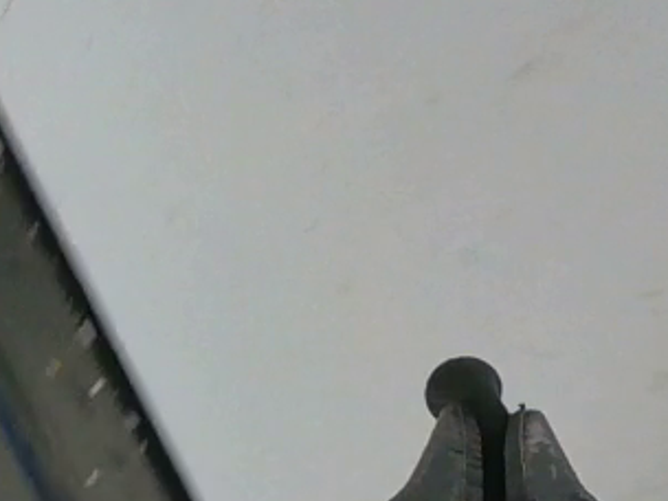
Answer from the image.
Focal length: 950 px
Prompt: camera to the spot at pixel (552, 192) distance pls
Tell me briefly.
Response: 27.3 cm or so.

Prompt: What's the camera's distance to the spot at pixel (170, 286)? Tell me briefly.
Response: Somewhere near 35.1 cm.

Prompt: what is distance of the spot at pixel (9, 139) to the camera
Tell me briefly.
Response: Depth: 37.7 cm.

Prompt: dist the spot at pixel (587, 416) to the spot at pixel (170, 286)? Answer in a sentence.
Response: That's roughly 15.7 cm.

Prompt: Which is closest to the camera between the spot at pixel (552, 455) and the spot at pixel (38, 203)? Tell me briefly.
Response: Going with the spot at pixel (552, 455).

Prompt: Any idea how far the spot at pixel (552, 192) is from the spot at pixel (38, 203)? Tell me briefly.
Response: Approximately 19.9 cm.

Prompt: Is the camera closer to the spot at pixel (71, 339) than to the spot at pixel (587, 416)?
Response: no

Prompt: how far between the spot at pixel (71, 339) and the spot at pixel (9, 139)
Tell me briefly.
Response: ~7.7 cm

